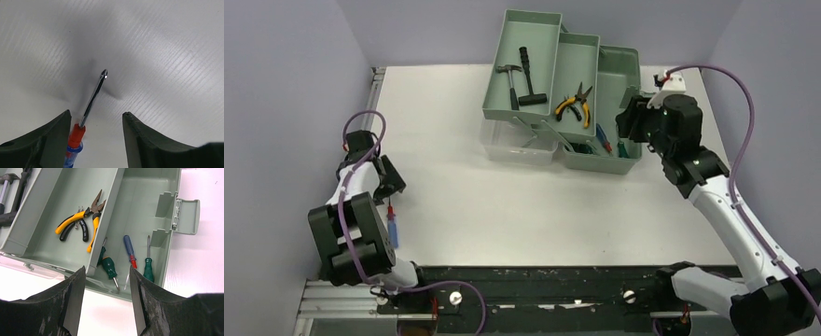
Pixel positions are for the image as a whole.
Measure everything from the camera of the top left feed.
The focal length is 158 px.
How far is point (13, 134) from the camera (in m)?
0.183
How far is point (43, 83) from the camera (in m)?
0.156
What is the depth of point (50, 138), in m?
0.090
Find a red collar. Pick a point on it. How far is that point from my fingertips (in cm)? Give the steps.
Where the fingertips would meet: at (97, 115), depth ≈ 14.9 cm
Red collar: at (73, 145), depth ≈ 16.8 cm
Ahead = object depth − fingertip depth = 16.8 − 14.9 = 1.9 cm
Right of the fingertips ≈ -2.6 cm
Down from the fingertips ≈ 3.5 cm
Straight-line distance = √(ahead² + right² + down²) = √(1.9² + (-2.6)² + 3.5²) = 4.8 cm
